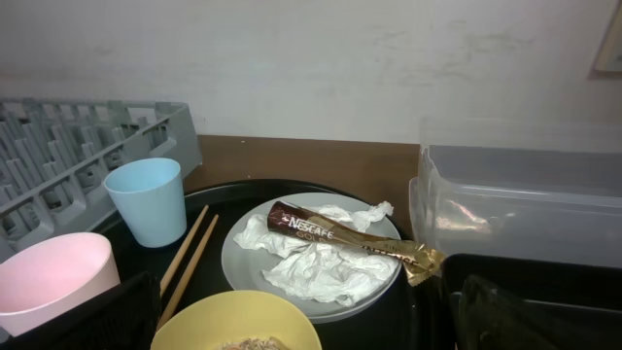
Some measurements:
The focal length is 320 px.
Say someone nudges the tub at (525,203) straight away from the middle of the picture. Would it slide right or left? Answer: Right.
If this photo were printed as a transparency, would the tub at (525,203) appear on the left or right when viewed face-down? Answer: Left.
